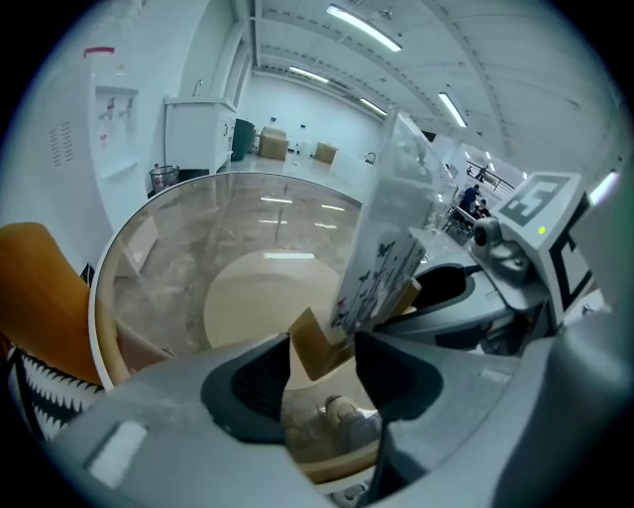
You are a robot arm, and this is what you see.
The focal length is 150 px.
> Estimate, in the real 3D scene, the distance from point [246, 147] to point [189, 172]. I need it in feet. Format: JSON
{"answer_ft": 3.9}
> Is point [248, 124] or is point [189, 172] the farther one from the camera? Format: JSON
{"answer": "point [248, 124]"}
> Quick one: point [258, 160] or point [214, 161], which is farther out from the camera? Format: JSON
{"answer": "point [258, 160]"}
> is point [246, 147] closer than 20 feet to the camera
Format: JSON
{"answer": true}
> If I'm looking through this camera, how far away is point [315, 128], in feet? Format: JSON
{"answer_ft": 13.7}
